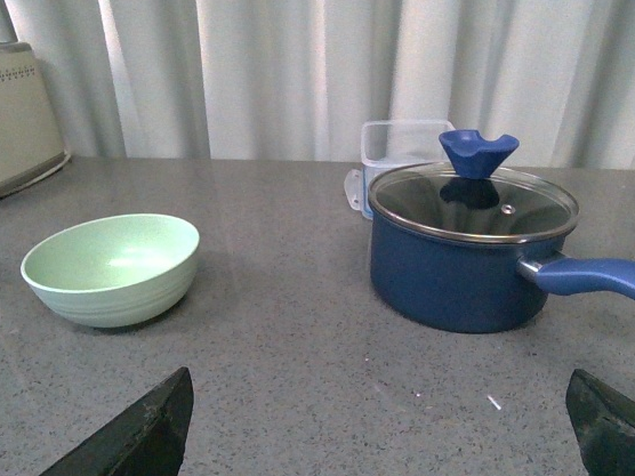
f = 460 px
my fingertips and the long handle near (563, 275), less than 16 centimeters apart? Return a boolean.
False
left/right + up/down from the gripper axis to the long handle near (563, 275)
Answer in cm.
Right by 14.2 centimeters; down by 7.7 centimeters.
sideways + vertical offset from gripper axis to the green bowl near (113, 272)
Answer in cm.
Left by 21.7 centimeters; down by 13.9 centimeters.
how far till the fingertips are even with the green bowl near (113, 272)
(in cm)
29.5 centimeters.
